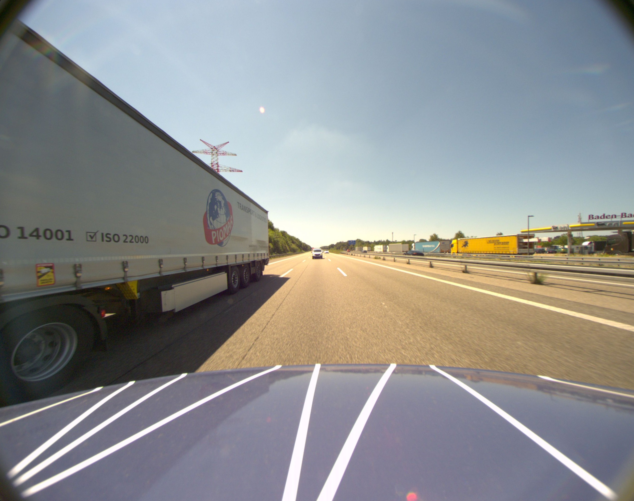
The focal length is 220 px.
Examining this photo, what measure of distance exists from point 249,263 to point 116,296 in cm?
586

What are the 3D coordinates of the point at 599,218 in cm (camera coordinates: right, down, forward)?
(4540, -555, 3590)

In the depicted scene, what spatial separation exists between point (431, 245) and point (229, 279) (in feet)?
199

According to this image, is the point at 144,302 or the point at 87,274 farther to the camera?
the point at 144,302

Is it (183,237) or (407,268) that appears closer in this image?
(183,237)

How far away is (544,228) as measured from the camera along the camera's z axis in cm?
4234

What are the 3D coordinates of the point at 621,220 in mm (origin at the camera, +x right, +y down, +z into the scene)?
(47187, -5087, 34615)

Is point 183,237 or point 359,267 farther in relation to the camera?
point 359,267

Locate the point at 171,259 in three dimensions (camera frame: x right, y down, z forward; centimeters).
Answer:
(-303, 13, 459)

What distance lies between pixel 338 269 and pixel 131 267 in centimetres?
1485

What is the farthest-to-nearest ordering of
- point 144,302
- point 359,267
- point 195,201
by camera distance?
point 359,267 → point 195,201 → point 144,302

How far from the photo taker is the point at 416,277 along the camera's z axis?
11.7m

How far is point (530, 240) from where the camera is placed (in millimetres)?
31635

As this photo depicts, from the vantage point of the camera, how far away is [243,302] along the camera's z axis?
23.9 ft

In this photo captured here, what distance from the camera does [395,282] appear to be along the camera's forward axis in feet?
34.6

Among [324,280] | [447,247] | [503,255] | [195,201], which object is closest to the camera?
[195,201]

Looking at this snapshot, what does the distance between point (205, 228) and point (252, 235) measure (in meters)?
4.28

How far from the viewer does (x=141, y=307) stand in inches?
171

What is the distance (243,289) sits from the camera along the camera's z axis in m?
9.32

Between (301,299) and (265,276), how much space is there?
25.6 feet

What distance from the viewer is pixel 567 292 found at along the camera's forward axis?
23.8 ft

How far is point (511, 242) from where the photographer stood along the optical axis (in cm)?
3402

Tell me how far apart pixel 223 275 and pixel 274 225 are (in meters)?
74.0
